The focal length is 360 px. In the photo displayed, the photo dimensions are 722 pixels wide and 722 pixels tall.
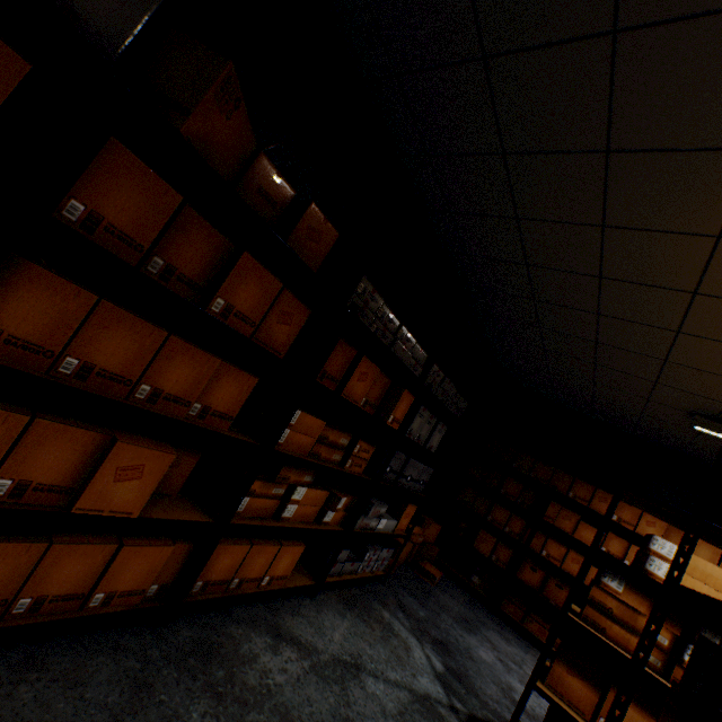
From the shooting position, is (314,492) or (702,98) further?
(314,492)

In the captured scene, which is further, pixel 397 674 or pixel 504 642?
pixel 504 642

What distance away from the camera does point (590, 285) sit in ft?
8.49

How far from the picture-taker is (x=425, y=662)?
2.69m

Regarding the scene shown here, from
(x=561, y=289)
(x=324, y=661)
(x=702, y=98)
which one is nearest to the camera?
(x=702, y=98)

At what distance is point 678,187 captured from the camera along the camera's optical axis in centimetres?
165

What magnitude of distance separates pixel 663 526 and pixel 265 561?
467 cm

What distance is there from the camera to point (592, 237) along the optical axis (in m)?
2.18

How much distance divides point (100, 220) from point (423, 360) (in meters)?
2.26

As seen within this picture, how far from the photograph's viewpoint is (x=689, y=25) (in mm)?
1173

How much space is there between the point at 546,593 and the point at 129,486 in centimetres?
515

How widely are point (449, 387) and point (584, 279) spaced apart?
54.6 inches

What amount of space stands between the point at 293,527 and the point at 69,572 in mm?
1121

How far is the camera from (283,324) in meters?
1.72

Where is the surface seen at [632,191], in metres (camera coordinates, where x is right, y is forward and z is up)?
(1.34, 1.78, 0.84)

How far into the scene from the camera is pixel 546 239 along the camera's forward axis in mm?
2402

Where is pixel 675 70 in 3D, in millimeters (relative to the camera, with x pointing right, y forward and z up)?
(1124, 1292, 1040)

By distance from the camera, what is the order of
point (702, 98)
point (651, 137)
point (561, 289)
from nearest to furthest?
point (702, 98), point (651, 137), point (561, 289)

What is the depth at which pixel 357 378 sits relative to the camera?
88.7 inches

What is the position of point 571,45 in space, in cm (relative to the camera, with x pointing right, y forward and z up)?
(81, 139, 121)

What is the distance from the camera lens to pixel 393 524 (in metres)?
3.36

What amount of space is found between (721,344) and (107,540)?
3.65 m

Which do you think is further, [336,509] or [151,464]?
[336,509]
